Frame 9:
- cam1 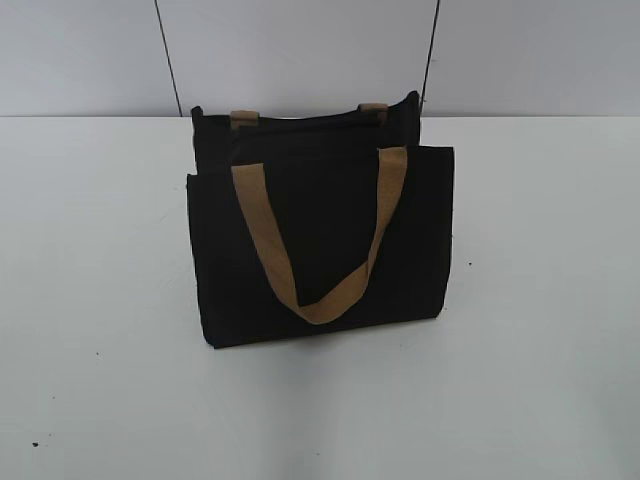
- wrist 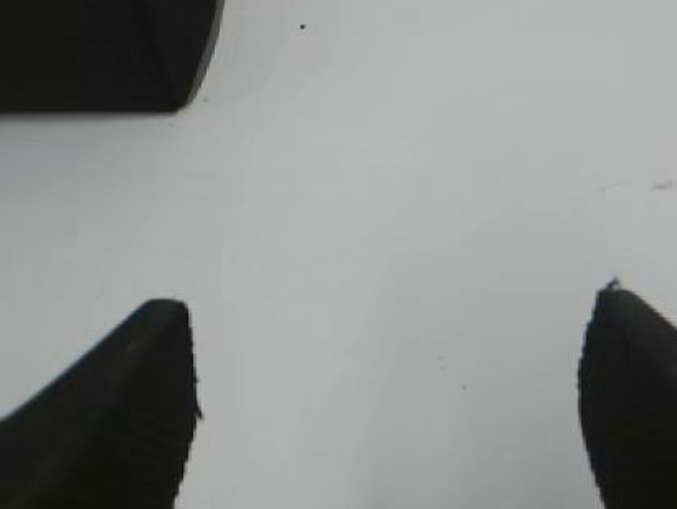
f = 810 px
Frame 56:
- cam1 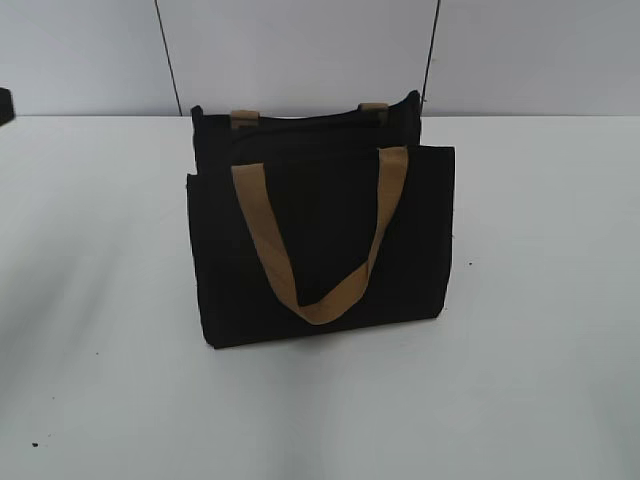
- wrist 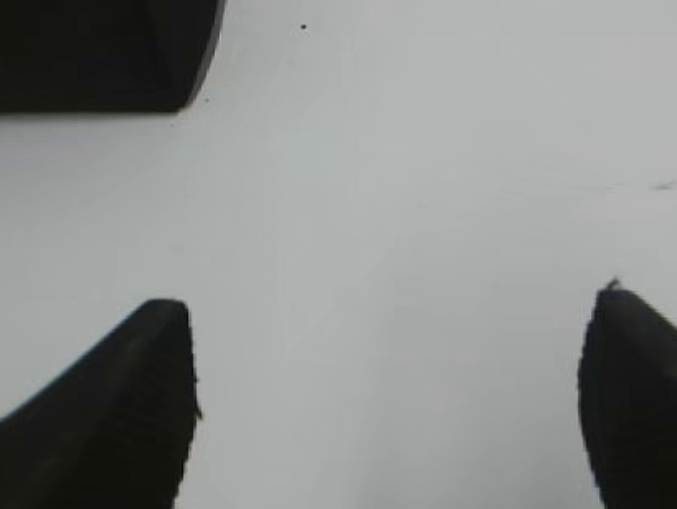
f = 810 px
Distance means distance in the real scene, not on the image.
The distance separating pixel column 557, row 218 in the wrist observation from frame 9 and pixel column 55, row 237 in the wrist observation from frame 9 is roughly 23.4 cm.
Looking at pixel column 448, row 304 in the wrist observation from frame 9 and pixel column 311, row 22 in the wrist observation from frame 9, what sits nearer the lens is pixel column 448, row 304 in the wrist observation from frame 9.
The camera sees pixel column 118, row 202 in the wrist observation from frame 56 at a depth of 39.7 cm.
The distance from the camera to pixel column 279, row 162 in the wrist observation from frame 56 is 40.1 cm.
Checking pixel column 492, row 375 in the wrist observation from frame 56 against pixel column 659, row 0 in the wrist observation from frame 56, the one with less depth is pixel column 492, row 375 in the wrist observation from frame 56.
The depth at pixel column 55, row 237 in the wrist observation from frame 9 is 38.9 cm.
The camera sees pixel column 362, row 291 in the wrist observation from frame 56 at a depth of 36.4 cm.
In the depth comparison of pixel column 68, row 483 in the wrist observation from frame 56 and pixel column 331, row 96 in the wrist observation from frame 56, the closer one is pixel column 68, row 483 in the wrist observation from frame 56.
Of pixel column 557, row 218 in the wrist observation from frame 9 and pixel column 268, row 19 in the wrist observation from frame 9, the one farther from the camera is pixel column 268, row 19 in the wrist observation from frame 9.
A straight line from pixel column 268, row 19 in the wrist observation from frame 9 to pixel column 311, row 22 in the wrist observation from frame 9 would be 2.4 cm long.
